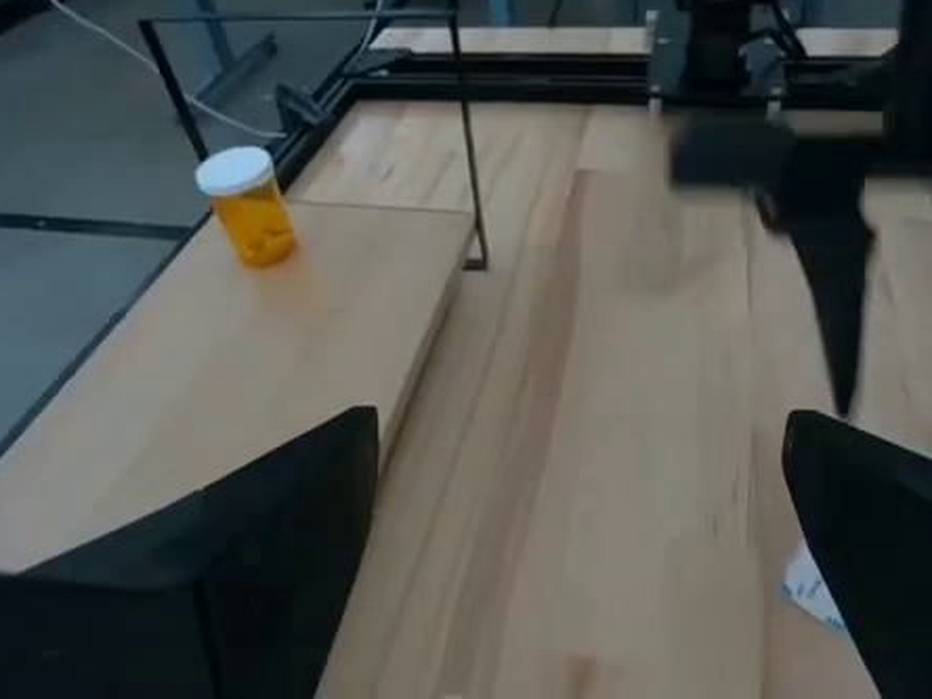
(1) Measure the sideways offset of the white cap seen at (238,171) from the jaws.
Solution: Measured sideways from the fingers, the position of the white cap seen at (238,171) is 18.8 centimeters to the left.
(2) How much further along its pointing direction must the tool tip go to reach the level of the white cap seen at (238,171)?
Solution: Looking down the gripper's axis, the fingertips are behind the white cap seen at (238,171) by 31.4 centimeters.
